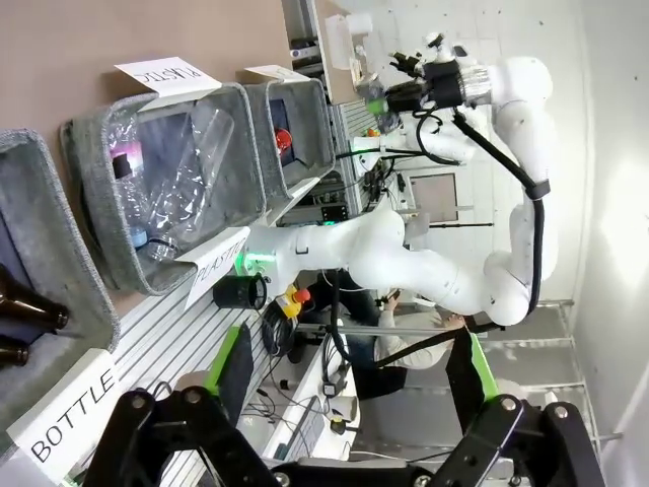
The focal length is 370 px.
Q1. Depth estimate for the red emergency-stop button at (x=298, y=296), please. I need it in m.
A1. The red emergency-stop button at (x=298, y=296) sits about 1.051m away.

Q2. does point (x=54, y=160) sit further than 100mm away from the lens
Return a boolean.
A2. True

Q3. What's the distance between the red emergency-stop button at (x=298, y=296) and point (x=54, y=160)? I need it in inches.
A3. Straight line: 31.2in.

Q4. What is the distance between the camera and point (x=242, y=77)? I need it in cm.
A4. Around 68.6cm.

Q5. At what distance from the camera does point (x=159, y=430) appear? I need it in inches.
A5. 3.4in, roughly.

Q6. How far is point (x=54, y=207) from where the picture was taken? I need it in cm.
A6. The depth is 27.2cm.

